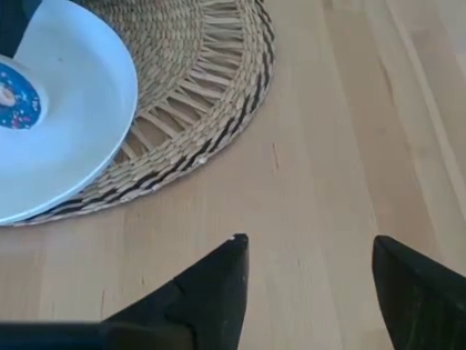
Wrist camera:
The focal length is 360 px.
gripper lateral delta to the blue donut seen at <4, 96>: Left by 18.8 cm.
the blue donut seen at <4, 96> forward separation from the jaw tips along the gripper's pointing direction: 14.2 cm.
